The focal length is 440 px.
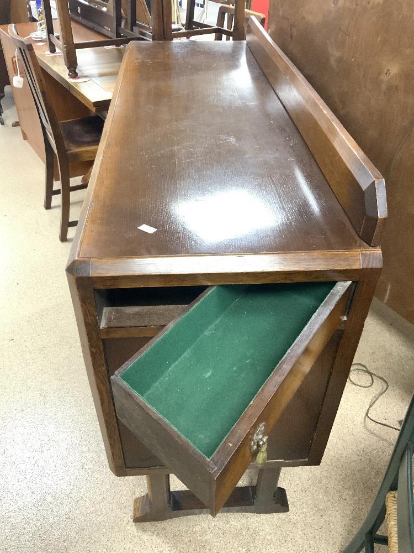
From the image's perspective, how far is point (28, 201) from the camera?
2.55 metres

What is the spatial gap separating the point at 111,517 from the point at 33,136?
7.85 feet

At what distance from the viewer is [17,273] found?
205cm

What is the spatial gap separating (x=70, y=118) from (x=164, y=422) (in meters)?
2.33

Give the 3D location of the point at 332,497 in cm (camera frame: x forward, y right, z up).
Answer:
(124, 36, -63)

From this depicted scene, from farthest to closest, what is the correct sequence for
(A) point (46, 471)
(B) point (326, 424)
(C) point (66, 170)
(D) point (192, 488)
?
(C) point (66, 170)
(A) point (46, 471)
(B) point (326, 424)
(D) point (192, 488)

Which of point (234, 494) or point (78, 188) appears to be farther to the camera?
point (78, 188)

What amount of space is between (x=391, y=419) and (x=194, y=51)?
1.44 m

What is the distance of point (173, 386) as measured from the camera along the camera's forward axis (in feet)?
2.05

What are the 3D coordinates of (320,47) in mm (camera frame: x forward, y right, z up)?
(1333, 349, 701)

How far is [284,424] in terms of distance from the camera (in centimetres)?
90

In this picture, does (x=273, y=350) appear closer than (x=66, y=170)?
Yes

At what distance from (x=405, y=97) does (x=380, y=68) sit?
11 cm

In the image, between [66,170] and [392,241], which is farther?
[66,170]

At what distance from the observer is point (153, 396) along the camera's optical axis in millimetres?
606

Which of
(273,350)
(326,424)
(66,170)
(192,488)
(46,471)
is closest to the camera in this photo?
(192,488)

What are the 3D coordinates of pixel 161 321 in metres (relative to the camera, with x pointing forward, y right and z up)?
(0.71, -0.07, -0.07)

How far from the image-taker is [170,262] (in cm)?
64

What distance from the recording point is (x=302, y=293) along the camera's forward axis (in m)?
0.74

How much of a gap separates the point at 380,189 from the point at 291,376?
318 mm

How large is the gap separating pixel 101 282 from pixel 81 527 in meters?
0.87

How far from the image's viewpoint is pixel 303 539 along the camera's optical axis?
3.77 feet

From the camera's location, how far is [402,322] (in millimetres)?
1807
